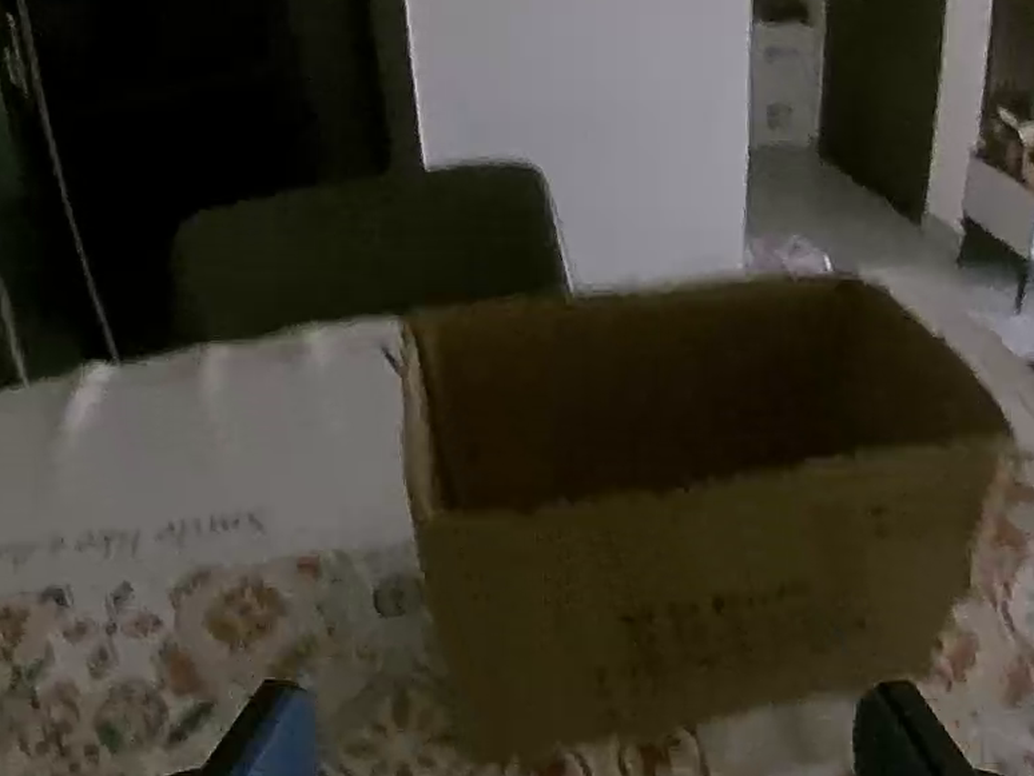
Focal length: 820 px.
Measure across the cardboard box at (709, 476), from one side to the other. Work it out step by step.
Real span: about 19.6 cm
Edges: (679, 289), (748, 706)
Apparent span = sqrt((748 - 679)^2 + (706 - 289)^2) = 423 px
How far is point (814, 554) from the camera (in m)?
0.299
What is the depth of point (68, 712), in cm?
36.9
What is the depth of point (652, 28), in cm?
125.7
